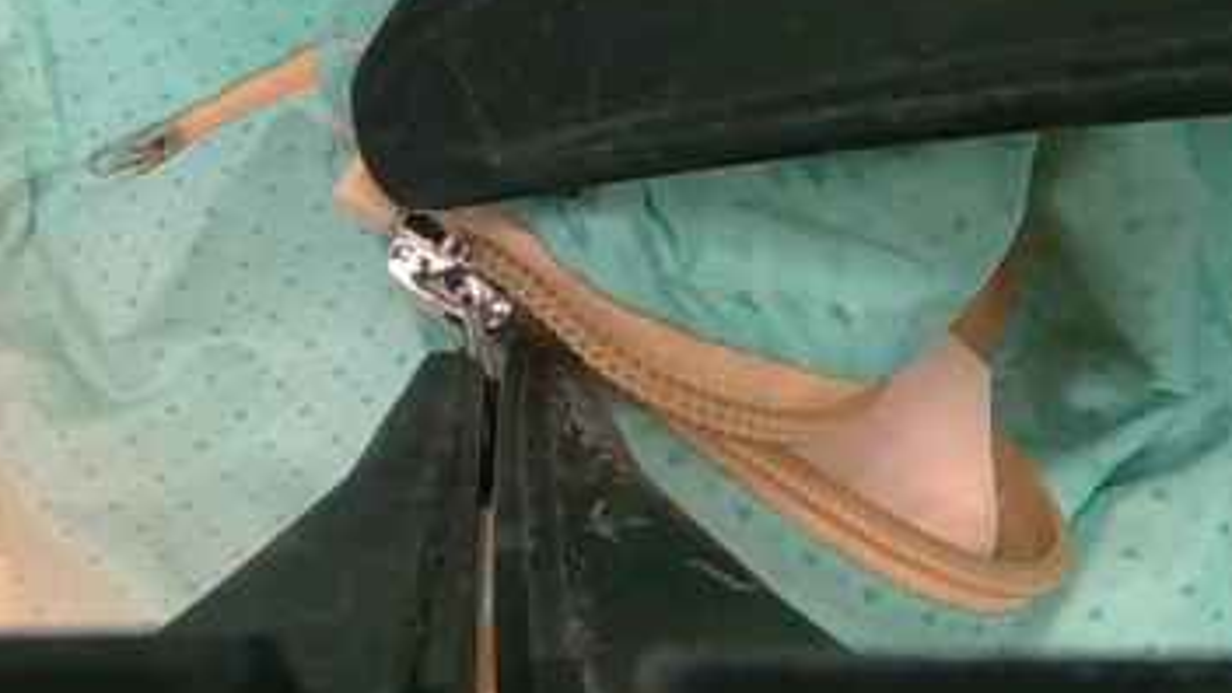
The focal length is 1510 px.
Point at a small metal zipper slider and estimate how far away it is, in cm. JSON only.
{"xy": [432, 264], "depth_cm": 13.3}
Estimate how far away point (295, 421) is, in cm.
29.2
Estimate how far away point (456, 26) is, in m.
0.122
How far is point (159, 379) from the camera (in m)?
0.300
